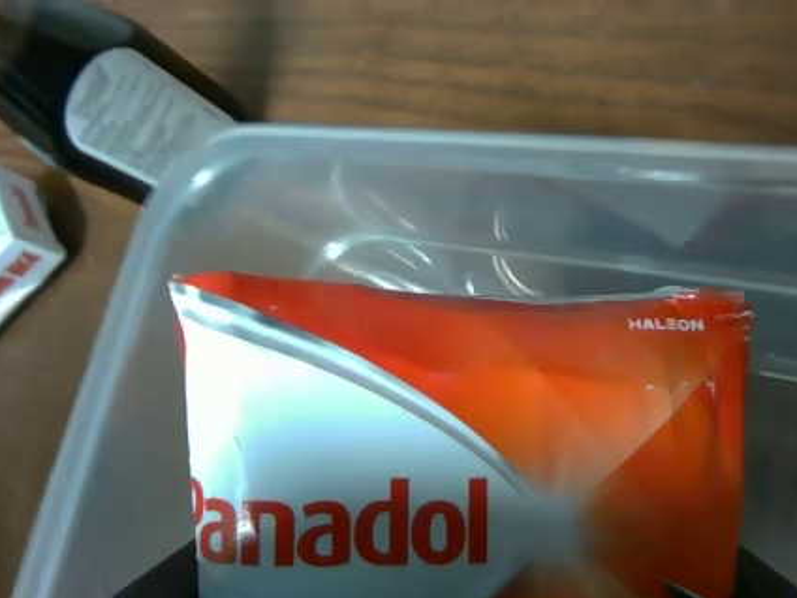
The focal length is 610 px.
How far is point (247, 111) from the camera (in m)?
0.24
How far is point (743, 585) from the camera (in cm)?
7.1
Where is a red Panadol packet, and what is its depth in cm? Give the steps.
Position in the image: (467, 452)
Endpoints: (193, 473), (742, 481)
Span in the image = sqrt((742 - 193)**2 + (481 - 473)**2) = 549 px
Physical span ~ 6.2 cm
Depth = focal length * physical span / span in the image = 610 * 6.2 / 549 = 6.9 cm
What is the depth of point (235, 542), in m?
0.07
